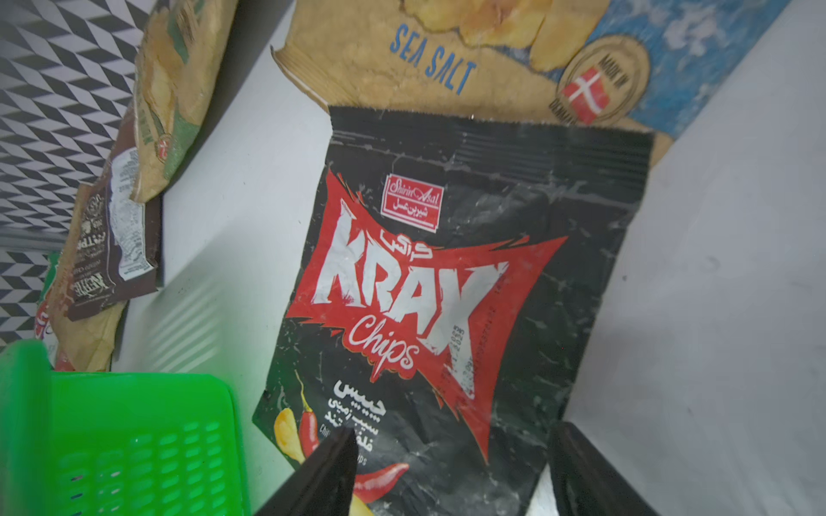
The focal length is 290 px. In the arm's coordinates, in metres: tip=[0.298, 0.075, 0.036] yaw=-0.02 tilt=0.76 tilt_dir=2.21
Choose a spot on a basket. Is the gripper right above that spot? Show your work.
Basket: pixel (113, 443)
Going straight down, the gripper lands at: (474, 414)
Gap right in the picture ≈ -0.178 m
Gap up in the picture ≈ -0.029 m
Picture right, in the arm's axes = (cos(yaw), sin(yaw)) = (cos(-0.02), sin(-0.02)) = (1.000, -0.020)
Picture up, in the arm's axes = (-sin(yaw), cos(yaw)) = (0.020, 1.000)
Move = gap right × picture right + gap up × picture up = -0.178 × (1.000, -0.020) + (-0.029) × (0.020, 1.000) = (-0.179, -0.025) m
Goal = tip + move = (0.298, 0.075) + (-0.179, -0.025) = (0.119, 0.050) m
Distance to move = √((-0.179)² + (-0.025)²) = 0.181 m
Lined up (within 0.02 m)? 0.181 ≥ 0.02, so no
